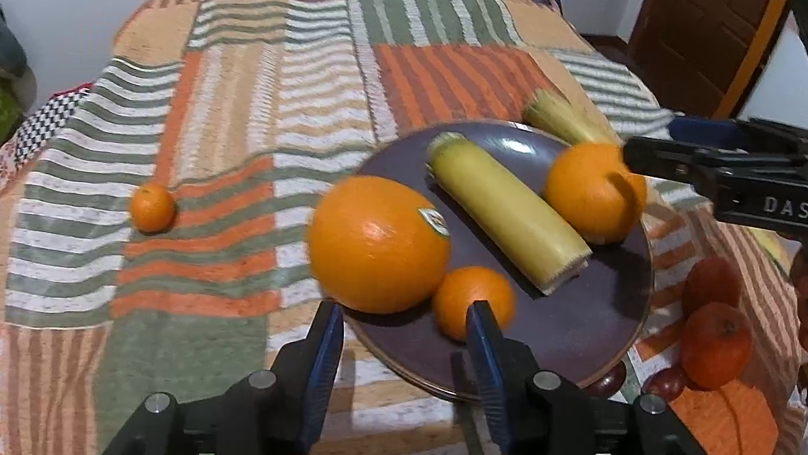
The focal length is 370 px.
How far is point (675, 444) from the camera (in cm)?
4.8
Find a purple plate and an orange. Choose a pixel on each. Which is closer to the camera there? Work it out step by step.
Purple plate: pixel (578, 329), depth ≈ 17.4 cm
Orange: pixel (380, 246), depth ≈ 14.5 cm
Comparison: 14.5 < 17.4
Answer: orange
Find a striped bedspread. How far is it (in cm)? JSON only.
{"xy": [262, 75], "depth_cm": 31.0}
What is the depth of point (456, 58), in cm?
36.0
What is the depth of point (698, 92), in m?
1.397
